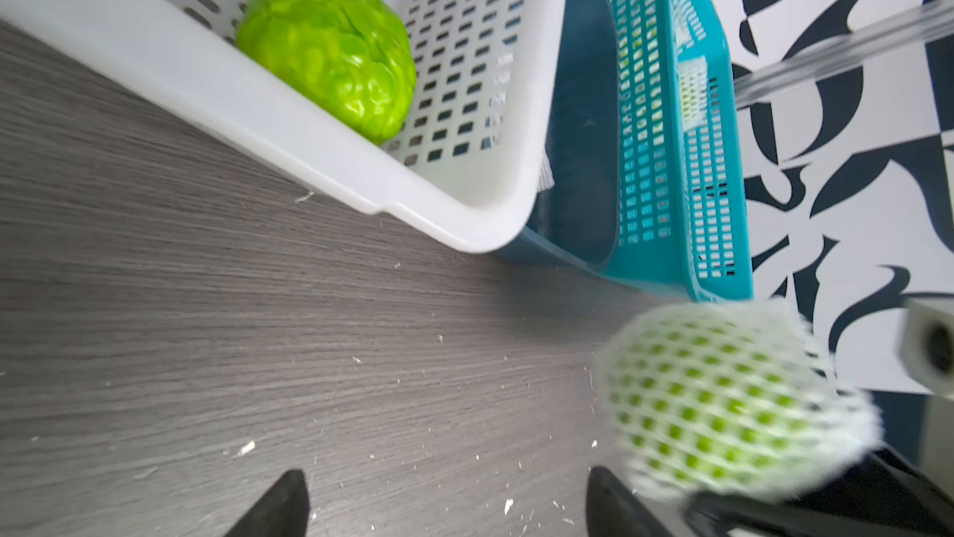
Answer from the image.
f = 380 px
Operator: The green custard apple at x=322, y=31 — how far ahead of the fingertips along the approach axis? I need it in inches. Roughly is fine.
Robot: 4 in
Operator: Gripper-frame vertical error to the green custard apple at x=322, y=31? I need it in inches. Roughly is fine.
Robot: up 4 in
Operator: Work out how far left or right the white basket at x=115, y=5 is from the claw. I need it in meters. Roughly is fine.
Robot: left 0.05 m
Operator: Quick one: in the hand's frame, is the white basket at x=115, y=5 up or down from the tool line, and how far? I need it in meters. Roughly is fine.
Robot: up 0.10 m
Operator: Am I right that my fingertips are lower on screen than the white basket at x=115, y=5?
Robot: yes
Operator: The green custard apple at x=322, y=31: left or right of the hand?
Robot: left
